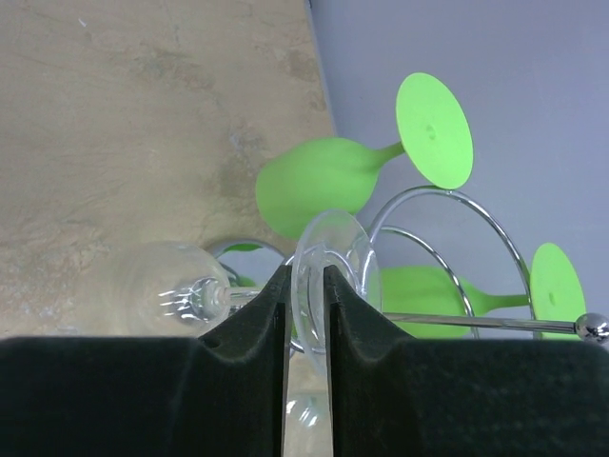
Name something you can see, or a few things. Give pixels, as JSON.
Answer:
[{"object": "chrome wine glass rack", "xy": [447, 197]}, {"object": "clear wine glass", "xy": [333, 249]}]

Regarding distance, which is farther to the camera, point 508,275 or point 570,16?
point 508,275

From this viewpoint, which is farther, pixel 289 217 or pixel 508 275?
pixel 508 275

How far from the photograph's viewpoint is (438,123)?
235 mm

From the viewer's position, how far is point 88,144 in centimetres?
32.6

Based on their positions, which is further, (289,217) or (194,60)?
(194,60)

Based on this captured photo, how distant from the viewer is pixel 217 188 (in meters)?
0.40

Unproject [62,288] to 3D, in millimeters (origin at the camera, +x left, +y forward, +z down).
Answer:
(201, 299, 44)

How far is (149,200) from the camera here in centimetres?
35.2

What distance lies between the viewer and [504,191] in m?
0.42

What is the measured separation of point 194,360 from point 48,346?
0.044 feet

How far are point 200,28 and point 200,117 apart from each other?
0.352 feet

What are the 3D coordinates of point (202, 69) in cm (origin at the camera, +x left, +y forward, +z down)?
(11.9, 40.7, -17.9)

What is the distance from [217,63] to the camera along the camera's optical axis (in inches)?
16.55

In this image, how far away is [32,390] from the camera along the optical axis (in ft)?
0.10

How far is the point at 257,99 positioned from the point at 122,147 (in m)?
0.17

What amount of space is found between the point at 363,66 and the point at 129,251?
0.40 m

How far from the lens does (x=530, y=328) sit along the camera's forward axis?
0.19m
